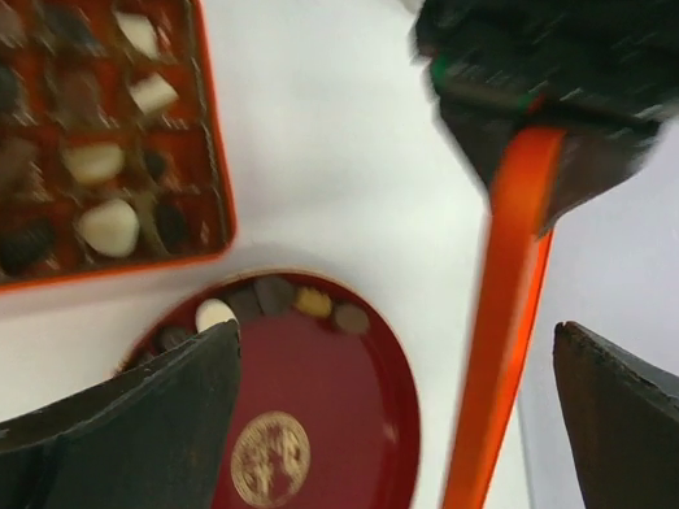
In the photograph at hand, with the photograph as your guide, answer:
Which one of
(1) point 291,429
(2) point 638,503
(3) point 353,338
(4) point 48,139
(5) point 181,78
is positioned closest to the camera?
(2) point 638,503

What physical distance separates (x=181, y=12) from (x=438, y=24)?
293mm

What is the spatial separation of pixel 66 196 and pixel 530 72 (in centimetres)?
30.3

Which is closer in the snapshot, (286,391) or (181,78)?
(181,78)

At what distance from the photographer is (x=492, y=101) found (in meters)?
0.140

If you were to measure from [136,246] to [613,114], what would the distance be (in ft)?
1.022

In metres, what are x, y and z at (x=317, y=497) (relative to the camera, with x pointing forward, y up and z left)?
(0.468, -0.204, 0.017)

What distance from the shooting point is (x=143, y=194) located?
37.9 centimetres

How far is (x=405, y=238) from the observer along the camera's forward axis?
22.37 inches

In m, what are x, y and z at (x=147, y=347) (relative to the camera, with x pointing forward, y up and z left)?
(0.378, -0.061, 0.123)

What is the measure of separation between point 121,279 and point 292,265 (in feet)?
0.452

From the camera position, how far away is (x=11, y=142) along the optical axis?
1.096ft

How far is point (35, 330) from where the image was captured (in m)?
0.357

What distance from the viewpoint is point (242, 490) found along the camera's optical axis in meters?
0.426

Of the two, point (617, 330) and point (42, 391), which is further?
point (617, 330)

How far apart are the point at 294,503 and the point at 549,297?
38.5 cm

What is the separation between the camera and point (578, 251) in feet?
2.039

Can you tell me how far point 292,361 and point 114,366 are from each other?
0.136m

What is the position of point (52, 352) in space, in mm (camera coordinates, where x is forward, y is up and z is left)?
(361, -60, 174)

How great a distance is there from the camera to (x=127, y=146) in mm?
376

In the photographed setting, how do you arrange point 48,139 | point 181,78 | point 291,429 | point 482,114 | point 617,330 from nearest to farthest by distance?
point 482,114 → point 48,139 → point 181,78 → point 291,429 → point 617,330

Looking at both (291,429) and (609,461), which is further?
(291,429)

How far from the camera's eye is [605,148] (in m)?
0.138
